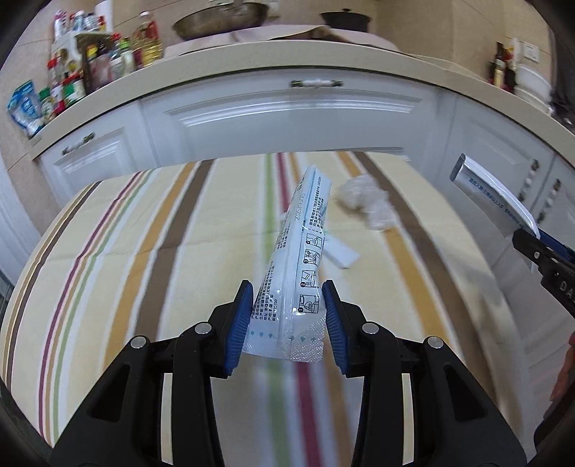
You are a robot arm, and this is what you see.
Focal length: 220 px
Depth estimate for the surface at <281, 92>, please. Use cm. Depth: 41.3 centimeters.
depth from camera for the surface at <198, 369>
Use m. That's 0.056 meters.
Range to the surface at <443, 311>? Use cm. It's about 15.6 centimeters away.
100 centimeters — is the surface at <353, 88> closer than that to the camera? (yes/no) yes
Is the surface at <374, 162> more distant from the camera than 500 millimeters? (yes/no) no
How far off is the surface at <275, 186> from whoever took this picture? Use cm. About 30.5 centimeters from the camera.
